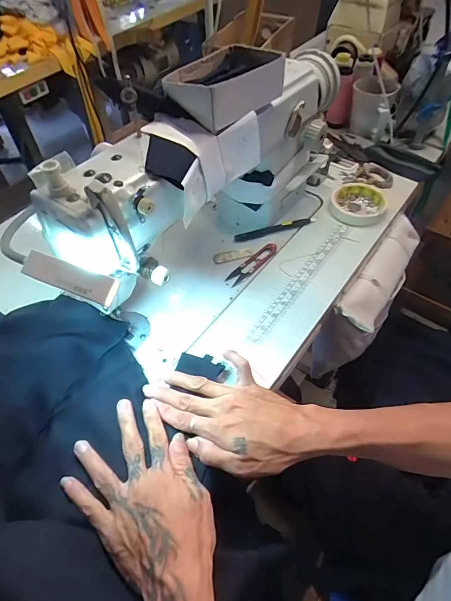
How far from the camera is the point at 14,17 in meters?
1.21

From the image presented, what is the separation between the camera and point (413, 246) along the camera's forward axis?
667 millimetres

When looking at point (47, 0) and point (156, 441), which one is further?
point (47, 0)

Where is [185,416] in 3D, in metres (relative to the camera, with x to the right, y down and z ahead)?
(-0.044, 0.127, 0.422)

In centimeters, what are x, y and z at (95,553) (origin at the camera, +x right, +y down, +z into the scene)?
(-11.8, 22.9, 35.0)

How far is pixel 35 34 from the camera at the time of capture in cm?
120.4

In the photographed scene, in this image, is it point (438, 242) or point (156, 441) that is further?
point (438, 242)

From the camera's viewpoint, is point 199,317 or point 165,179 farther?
point 199,317

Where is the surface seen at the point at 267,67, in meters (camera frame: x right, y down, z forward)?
(0.045, -0.250, 0.414)

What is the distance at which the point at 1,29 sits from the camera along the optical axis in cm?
121.0

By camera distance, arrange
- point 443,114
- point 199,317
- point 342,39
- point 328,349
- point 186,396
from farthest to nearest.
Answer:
point 342,39 → point 443,114 → point 328,349 → point 199,317 → point 186,396

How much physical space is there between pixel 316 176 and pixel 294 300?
0.957 ft

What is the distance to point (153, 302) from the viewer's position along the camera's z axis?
544 mm

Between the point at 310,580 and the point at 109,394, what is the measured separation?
0.51m

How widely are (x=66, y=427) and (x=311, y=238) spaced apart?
44.2 centimetres

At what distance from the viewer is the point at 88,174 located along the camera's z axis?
36.9 cm

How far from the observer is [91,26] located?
1.24m

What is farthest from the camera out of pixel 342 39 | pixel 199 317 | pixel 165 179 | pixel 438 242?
pixel 438 242

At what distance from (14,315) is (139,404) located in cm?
21.1

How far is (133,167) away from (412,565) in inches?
23.33

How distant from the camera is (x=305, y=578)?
0.66m

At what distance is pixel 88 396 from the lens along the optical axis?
0.45m

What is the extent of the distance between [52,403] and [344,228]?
1.653ft
